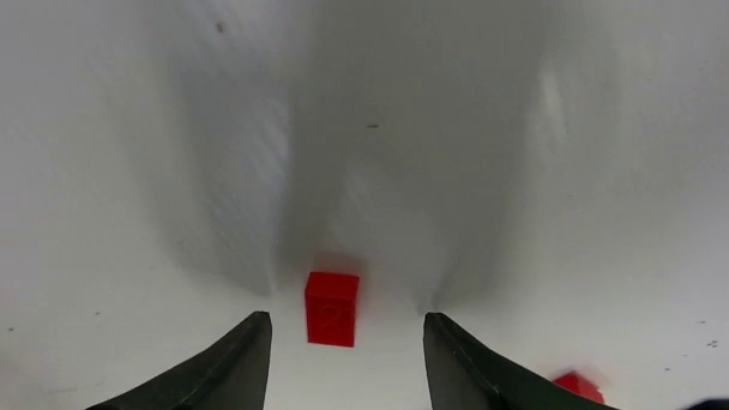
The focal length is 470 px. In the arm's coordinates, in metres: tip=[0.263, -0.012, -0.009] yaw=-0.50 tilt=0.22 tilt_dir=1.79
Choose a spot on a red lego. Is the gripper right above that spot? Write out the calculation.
Red lego: pixel (330, 291)
Where the gripper would land: (345, 323)
Offset right in the image ≈ -0.004 m
Offset up in the image ≈ 0.012 m
Image right, in the arm's axes = (cos(yaw), sin(yaw)) = (cos(-0.50), sin(-0.50)) = (0.878, -0.479)
Image up, in the arm's axes = (-sin(yaw), cos(yaw)) = (0.479, 0.878)
Move = offset right · image right + offset up · image up = -0.004 · (0.878, -0.479) + 0.012 · (0.479, 0.878) = (0.002, 0.012) m
New position = tip + move = (0.263, -0.012) + (0.002, 0.012) = (0.265, 0.000) m
Length of the move = √(0.002² + 0.012²) = 0.012 m
Lined up (within 0.02 m)? 0.012 < 0.02, so yes
